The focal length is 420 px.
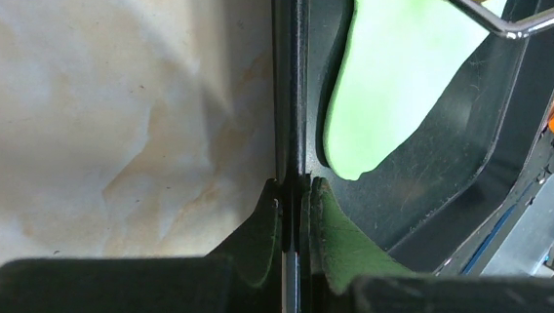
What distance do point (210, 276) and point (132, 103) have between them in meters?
0.083

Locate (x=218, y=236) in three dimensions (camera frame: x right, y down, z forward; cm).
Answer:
(-2.0, 2.8, 15.4)

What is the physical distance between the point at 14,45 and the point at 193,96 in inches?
1.75

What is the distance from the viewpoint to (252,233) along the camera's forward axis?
0.320 ft

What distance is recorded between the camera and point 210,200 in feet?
0.466

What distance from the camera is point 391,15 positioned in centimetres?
15.2

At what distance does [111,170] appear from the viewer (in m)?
0.113

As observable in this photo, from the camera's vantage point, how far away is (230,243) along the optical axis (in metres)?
0.091

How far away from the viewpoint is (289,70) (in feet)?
0.359

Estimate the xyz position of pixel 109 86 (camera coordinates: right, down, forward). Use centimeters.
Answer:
(-4.0, -1.7, 10.2)

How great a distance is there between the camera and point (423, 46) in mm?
176

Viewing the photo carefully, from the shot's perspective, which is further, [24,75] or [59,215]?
[59,215]

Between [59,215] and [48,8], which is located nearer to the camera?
[48,8]

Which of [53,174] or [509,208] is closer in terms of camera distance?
[53,174]

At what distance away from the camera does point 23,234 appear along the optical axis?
106mm

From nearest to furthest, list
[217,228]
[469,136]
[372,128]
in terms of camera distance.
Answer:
[217,228] < [372,128] < [469,136]

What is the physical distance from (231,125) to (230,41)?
0.027m

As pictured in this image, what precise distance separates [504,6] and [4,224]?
0.771ft

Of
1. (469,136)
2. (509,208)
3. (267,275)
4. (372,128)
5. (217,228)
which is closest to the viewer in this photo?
(267,275)

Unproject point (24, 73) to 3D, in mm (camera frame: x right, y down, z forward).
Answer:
(-52, -17, 89)

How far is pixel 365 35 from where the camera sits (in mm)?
148

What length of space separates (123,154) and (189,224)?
38mm

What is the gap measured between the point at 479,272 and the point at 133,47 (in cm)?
46.4
